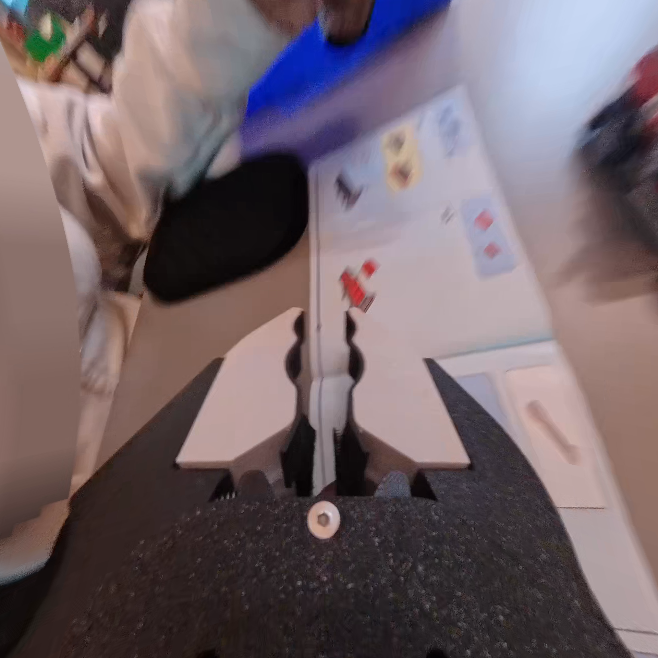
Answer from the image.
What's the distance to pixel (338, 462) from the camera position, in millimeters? 149 mm
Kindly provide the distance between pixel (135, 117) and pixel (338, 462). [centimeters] 30.4 cm
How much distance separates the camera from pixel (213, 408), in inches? 3.0 in
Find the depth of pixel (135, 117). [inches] 8.9 in
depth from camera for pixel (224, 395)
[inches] 3.1 in
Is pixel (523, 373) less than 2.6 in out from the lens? nope
